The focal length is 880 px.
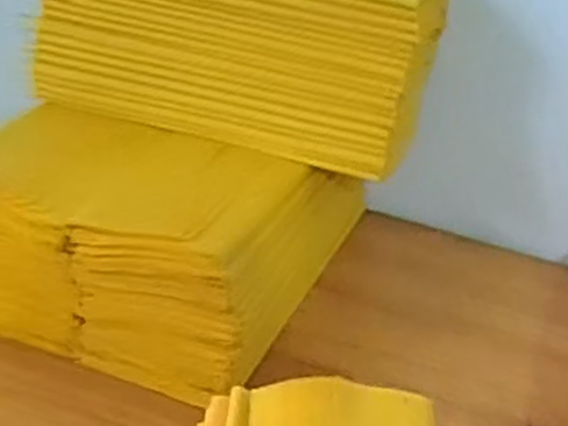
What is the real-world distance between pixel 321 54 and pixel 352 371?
9.72 inches

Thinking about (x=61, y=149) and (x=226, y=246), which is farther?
(x=61, y=149)

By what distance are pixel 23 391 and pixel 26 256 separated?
98 mm

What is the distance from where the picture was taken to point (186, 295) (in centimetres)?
58.6

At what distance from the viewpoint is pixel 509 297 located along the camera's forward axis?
2.517ft

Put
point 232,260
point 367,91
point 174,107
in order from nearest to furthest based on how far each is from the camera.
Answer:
point 232,260, point 367,91, point 174,107

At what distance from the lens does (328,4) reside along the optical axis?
68.4cm

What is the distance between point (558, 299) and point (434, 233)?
0.422 ft

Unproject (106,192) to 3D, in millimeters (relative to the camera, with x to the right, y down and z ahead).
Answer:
(-133, -15, 661)

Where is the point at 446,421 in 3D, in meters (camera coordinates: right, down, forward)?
(0.118, 0.152, 0.642)

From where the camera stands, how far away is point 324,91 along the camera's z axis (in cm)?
70.1

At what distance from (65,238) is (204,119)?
19.3 centimetres

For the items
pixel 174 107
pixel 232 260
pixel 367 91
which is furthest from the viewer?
pixel 174 107

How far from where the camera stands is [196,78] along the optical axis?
74.4 cm

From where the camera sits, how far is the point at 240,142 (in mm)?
730

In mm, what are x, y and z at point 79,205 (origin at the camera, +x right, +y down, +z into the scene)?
(-149, -5, 640)

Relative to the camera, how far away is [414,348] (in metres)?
0.702

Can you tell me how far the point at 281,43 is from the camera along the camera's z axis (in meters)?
0.711

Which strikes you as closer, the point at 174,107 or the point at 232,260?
the point at 232,260

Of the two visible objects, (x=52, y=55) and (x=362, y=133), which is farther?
(x=52, y=55)

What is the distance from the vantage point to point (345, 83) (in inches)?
27.17

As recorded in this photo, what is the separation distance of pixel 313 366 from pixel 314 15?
269 millimetres

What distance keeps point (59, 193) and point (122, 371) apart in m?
0.141
